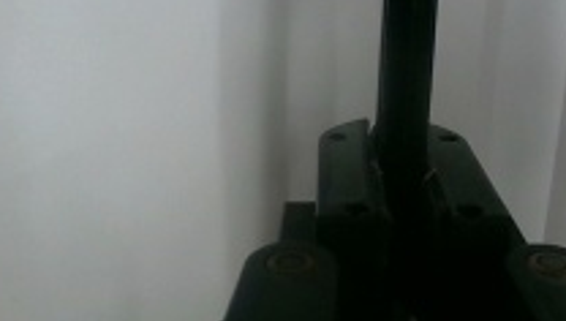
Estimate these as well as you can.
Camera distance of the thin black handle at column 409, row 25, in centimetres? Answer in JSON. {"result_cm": 8.4}
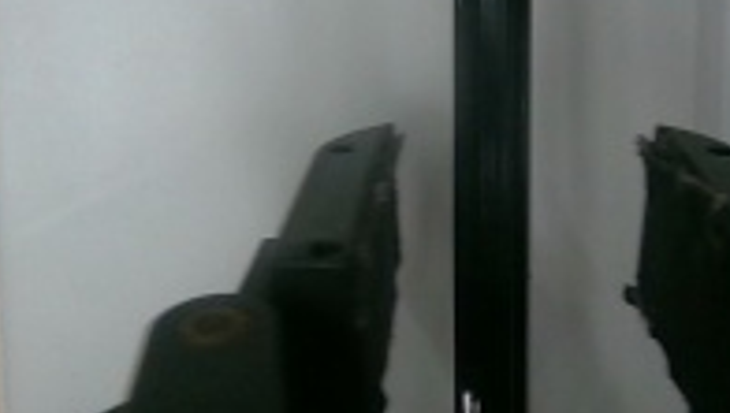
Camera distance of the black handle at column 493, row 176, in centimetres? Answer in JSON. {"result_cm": 7.9}
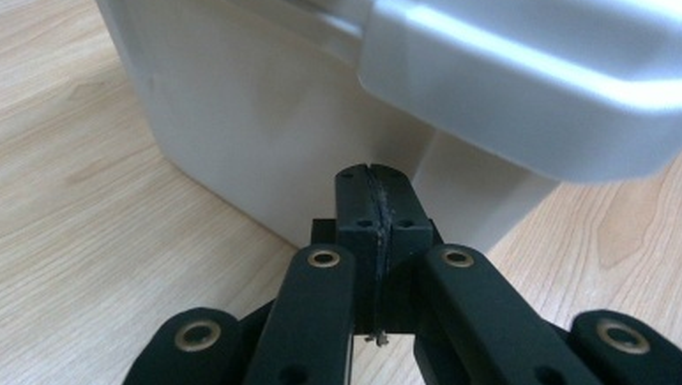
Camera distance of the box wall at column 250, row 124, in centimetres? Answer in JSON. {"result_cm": 13.0}
